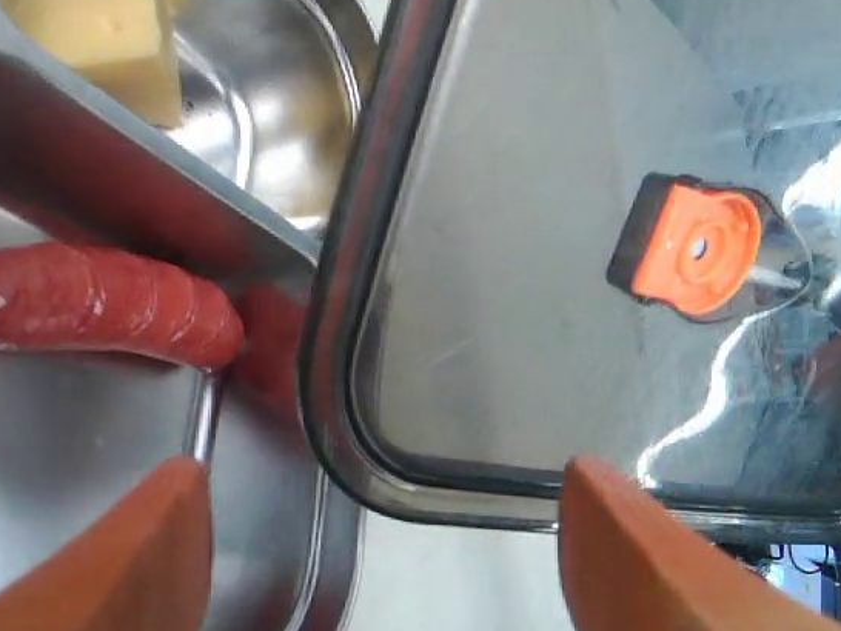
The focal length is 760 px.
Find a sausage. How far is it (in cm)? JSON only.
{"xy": [48, 294], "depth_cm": 19.3}
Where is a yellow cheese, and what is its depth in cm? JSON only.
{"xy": [107, 25], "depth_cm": 20.2}
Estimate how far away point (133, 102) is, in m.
0.234
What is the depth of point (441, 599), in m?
0.387
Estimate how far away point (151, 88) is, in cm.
22.8
